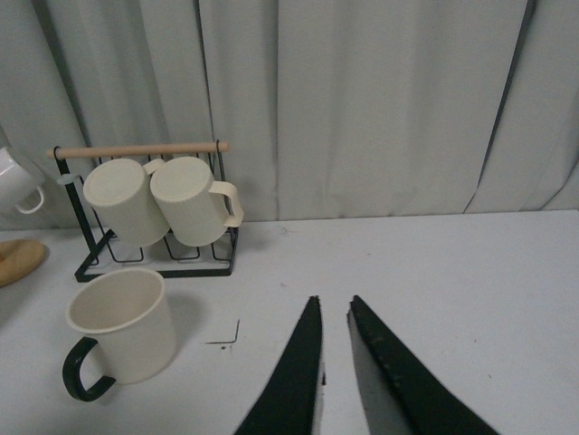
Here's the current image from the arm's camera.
Question: What distance is point [107, 187] from the camera at? Give it in m.
Answer: 0.427m.

Question: I'm trying to figure out if point [502, 277] or point [503, 236] is closer to the camera. Which?
Answer: Point [502, 277].

Question: Who's closer to the camera, point [437, 189] or point [371, 89]?
Answer: Point [371, 89].

Question: How far is point [371, 89] to point [107, 187]? Give it in m.
Answer: 0.368m.

Question: Distance from point [511, 265] to point [503, 236]? Give it in m.
Answer: 0.082m.

Question: Guess how far point [166, 268] is from the lens. Give it in m.
Answer: 0.530m.

Question: Point [511, 265] is how far from the camera? Give it in m.
Answer: 0.520m.

